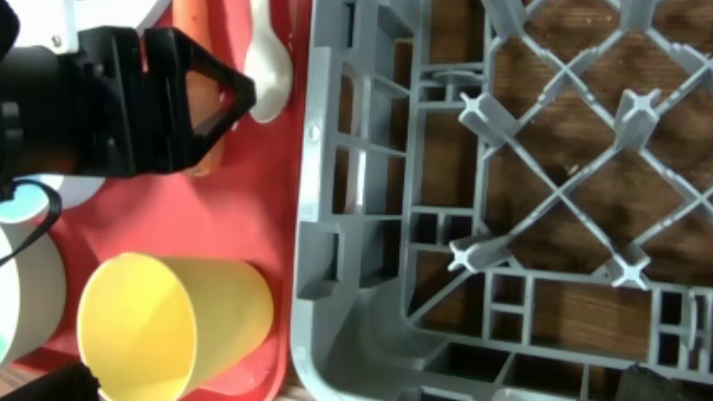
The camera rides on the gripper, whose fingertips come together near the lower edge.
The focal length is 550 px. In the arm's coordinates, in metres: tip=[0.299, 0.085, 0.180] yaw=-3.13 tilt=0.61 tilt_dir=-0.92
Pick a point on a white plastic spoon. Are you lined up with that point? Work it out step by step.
White plastic spoon: at (269, 66)
Where the gripper would land if lowered vertically: (500, 282)
Offset right in the image ~ -0.132 m
Offset up in the image ~ 0.119 m
Image right, in the arm's axes = (cos(yaw), sin(yaw)) = (cos(-3.13), sin(-3.13)) = (-1.000, -0.012)
Image up, in the arm's axes = (-sin(yaw), cos(yaw)) = (0.012, -1.000)
Move = offset right * image right + offset up * image up = -0.132 * (-1.000, -0.012) + 0.119 * (0.012, -1.000) = (0.133, -0.117) m
New position = tip + move = (0.299, 0.085) + (0.133, -0.117) = (0.432, -0.032) m
Length of the move = sqrt(0.133**2 + (-0.117)**2) = 0.177 m
Lined up (within 0.02 m)? 0.177 >= 0.02, so no
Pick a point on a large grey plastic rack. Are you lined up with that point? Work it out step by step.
Large grey plastic rack: at (369, 358)
Where the gripper would land if lowered vertically: (500, 282)
Offset right in the image ~ -0.047 m
Offset up in the image ~ -0.029 m
Image right, in the arm's axes = (cos(yaw), sin(yaw)) = (cos(-3.13), sin(-3.13)) = (-1.000, -0.012)
Image up, in the arm's axes = (-sin(yaw), cos(yaw)) = (0.012, -1.000)
Move = offset right * image right + offset up * image up = -0.047 * (-1.000, -0.012) + (-0.029) * (0.012, -1.000) = (0.047, 0.030) m
New position = tip + move = (0.299, 0.085) + (0.047, 0.030) = (0.346, 0.115) m
Length of the move = sqrt(0.047**2 + 0.030**2) = 0.056 m
Lined up (within 0.02 m)? 0.056 >= 0.02, so no
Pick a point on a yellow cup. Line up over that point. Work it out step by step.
Yellow cup: at (153, 319)
Where the gripper would land if lowered vertically: (500, 282)
Offset right in the image ~ -0.175 m
Offset up in the image ~ -0.025 m
Image right, in the arm's axes = (cos(yaw), sin(yaw)) = (cos(-3.13), sin(-3.13)) = (-1.000, -0.012)
Image up, in the arm's axes = (-sin(yaw), cos(yaw)) = (0.012, -1.000)
Move = offset right * image right + offset up * image up = -0.175 * (-1.000, -0.012) + (-0.025) * (0.012, -1.000) = (0.175, 0.027) m
New position = tip + move = (0.299, 0.085) + (0.175, 0.027) = (0.474, 0.112) m
Length of the move = sqrt(0.175**2 + 0.027**2) = 0.177 m
Already lined up (within 0.02 m)? 0.177 >= 0.02, so no
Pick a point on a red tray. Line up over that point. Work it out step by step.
Red tray: at (220, 215)
Where the gripper would land if lowered vertically: (500, 282)
Offset right in the image ~ -0.172 m
Offset up in the image ~ 0.031 m
Image right, in the arm's axes = (cos(yaw), sin(yaw)) = (cos(-3.13), sin(-3.13)) = (-1.000, -0.012)
Image up, in the arm's axes = (-sin(yaw), cos(yaw)) = (0.012, -1.000)
Move = offset right * image right + offset up * image up = -0.172 * (-1.000, -0.012) + 0.031 * (0.012, -1.000) = (0.172, -0.029) m
New position = tip + move = (0.299, 0.085) + (0.172, -0.029) = (0.471, 0.056) m
Length of the move = sqrt(0.172**2 + (-0.029)**2) = 0.174 m
Already lined up (within 0.02 m)? 0.174 >= 0.02, so no
